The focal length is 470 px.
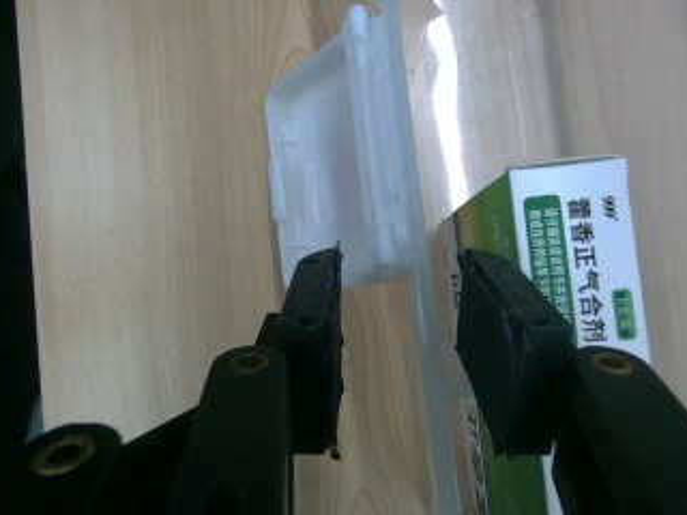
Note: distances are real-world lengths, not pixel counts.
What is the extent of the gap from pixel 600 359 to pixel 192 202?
0.179 m

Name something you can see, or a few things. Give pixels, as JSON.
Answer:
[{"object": "bin wall", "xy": [428, 355]}]

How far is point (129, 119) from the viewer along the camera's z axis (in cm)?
21.1

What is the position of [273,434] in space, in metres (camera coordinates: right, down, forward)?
(-0.008, 0.021, 0.056)

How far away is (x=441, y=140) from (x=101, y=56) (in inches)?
6.19

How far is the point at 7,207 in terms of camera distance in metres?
0.275

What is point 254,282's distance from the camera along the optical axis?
0.671 feet

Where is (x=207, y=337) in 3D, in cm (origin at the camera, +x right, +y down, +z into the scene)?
(-5.9, 3.5, 20.4)

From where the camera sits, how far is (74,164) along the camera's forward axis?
0.211 metres

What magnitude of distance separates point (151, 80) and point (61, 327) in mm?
116

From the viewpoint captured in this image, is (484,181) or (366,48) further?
(484,181)

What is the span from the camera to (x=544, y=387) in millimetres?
72

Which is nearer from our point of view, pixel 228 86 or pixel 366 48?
pixel 366 48

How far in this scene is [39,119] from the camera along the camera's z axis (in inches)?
8.34

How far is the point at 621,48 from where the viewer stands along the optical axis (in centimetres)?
20.3

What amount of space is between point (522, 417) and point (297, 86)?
0.388ft

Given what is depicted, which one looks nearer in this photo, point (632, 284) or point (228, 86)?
point (632, 284)

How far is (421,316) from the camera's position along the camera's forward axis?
0.091 m
